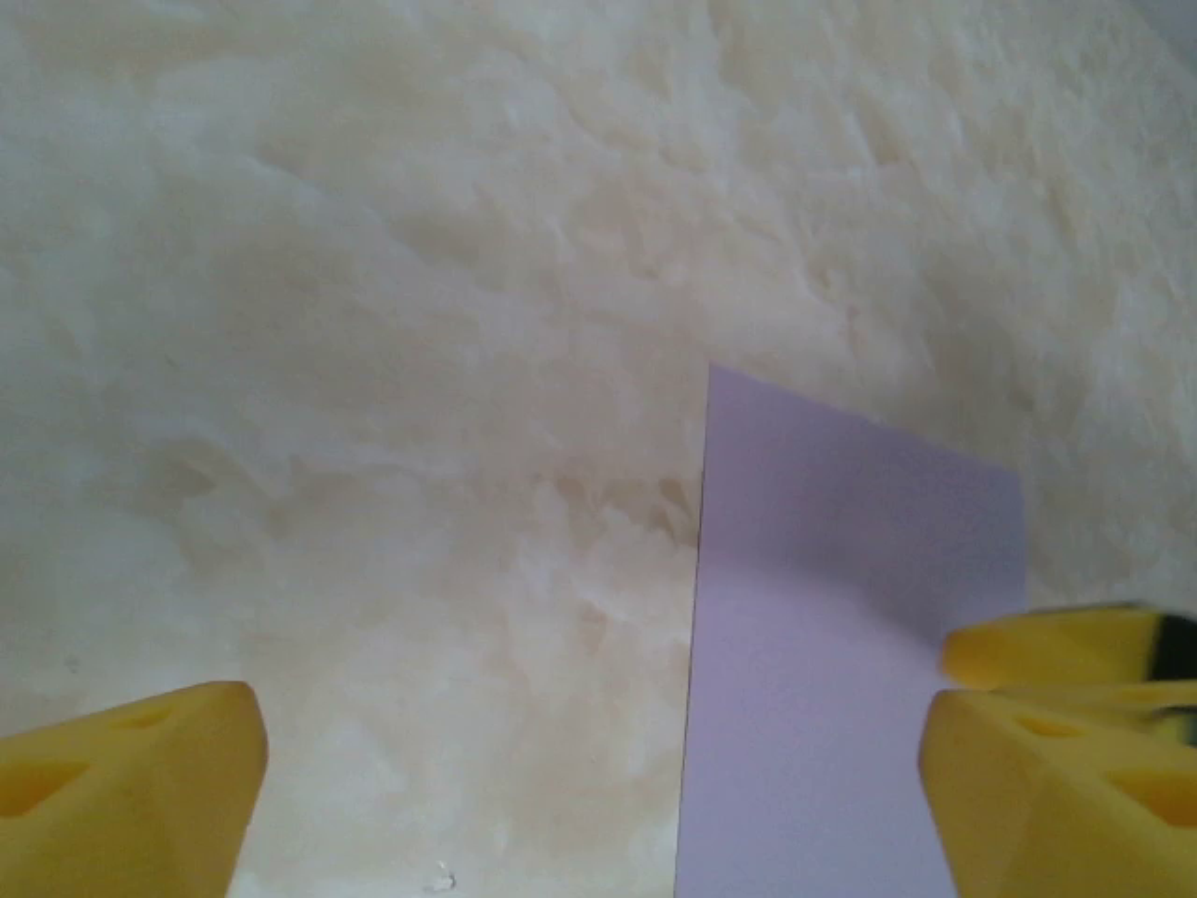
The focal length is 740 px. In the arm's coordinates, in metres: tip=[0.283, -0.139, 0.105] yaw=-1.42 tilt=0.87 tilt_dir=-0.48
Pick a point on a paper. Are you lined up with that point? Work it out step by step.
Paper: pixel (823, 674)
Going straight down, the gripper lands at: (358, 673)
Gap right in the picture ~ 0.160 m
Gap up in the picture ~ -0.007 m
Picture right, in the arm's axes = (cos(yaw), sin(yaw)) = (cos(-1.42), sin(-1.42)) = (0.150, -0.989)
Picture up, in the arm's axes = (-sin(yaw), cos(yaw)) = (0.989, 0.150)
Move = gap right * picture right + gap up * picture up = 0.160 * (0.150, -0.989) + (-0.007) * (0.989, 0.150) = (0.017, -0.159) m
Target = tip + move = (0.283, -0.139) + (0.017, -0.159) = (0.300, -0.298) m
Length of the move = sqrt(0.017**2 + (-0.159)**2) = 0.160 m
Lined up (within 0.02 m)? 0.160 >= 0.02, so no
